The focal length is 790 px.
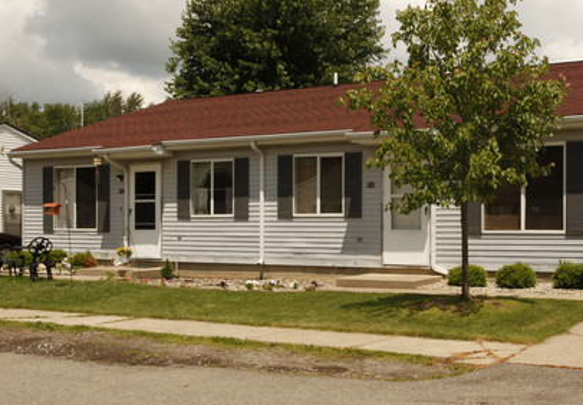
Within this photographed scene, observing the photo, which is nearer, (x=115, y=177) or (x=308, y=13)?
(x=115, y=177)

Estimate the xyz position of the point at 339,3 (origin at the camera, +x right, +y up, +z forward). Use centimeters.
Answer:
(247, 1022, 4023)

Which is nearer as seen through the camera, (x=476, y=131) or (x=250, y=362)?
(x=250, y=362)

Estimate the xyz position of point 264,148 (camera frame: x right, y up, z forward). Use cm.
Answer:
(-59, 121, 1787)

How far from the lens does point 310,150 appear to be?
676 inches

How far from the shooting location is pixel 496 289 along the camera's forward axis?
1430 cm

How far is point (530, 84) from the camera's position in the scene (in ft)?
34.3

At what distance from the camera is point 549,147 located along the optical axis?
47.9 feet

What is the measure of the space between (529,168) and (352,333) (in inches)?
137

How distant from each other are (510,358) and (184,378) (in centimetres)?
343

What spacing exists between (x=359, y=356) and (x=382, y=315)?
2.67 m

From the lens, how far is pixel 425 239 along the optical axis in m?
15.8

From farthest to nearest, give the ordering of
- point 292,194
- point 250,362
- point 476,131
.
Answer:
point 292,194
point 476,131
point 250,362

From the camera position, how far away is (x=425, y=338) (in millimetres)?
9824

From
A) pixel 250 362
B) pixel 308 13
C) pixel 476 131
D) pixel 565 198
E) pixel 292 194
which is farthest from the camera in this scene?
pixel 308 13

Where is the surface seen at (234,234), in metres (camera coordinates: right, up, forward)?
(-1.29, -0.74, 18.32)

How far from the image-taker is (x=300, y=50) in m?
34.0

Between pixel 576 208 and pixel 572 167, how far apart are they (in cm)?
78

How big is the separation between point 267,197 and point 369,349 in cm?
910

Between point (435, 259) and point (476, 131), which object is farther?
point (435, 259)

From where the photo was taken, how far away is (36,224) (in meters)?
21.8

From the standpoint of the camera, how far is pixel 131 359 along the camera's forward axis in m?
9.26

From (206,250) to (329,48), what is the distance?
705 inches
